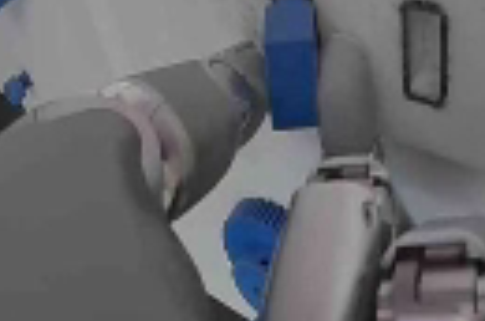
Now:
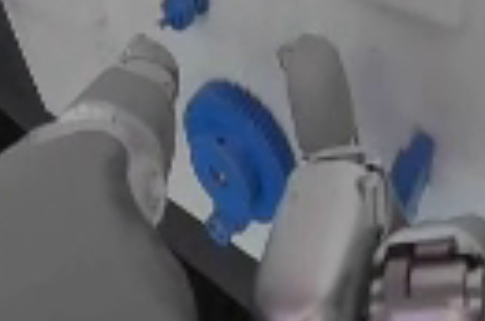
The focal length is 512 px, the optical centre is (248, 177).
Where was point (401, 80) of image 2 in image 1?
[450, 213]
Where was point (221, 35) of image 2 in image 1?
[259, 161]
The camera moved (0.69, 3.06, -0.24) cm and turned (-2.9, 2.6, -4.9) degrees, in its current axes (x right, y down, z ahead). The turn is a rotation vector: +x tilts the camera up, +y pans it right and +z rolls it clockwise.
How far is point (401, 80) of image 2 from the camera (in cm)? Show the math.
Same point in image 1: (450, 213)
Lens distortion: too large to triangulate
Depth ≈ 15.6 cm
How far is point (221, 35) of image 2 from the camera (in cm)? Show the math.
Same point in image 1: (259, 161)
Lens distortion: too large to triangulate
Depth ≈ 20.3 cm
